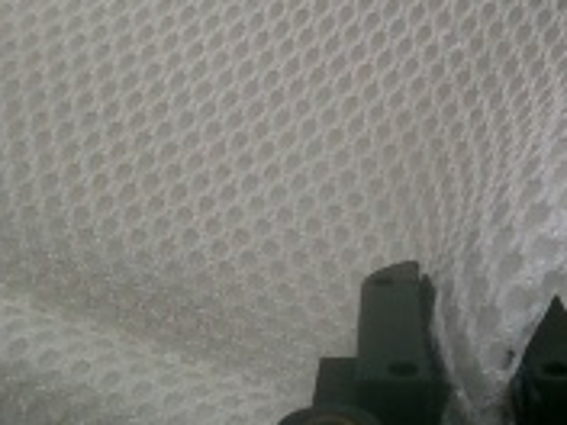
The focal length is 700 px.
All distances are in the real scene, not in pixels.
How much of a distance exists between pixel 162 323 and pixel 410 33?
0.072 meters

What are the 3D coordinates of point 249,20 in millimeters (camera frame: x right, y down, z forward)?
(-6, -38, 146)

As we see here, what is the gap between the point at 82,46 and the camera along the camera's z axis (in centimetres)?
14.5

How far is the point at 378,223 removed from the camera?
0.424ft

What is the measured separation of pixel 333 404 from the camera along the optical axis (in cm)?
8.2

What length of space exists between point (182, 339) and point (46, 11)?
6.9 centimetres

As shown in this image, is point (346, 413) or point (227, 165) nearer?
point (346, 413)

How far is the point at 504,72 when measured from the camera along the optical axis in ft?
0.423

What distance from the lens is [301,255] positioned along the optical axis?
129 mm

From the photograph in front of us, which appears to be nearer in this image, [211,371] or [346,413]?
[346,413]

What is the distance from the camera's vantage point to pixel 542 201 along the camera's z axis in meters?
0.083

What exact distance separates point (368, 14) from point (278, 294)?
0.191 ft

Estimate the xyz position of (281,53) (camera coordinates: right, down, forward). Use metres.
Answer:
(0.000, -0.031, 0.143)

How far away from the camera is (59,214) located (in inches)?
5.25

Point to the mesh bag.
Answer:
(265,98)

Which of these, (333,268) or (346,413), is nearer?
(346,413)

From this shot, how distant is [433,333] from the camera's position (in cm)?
8.9

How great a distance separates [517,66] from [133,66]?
0.241ft
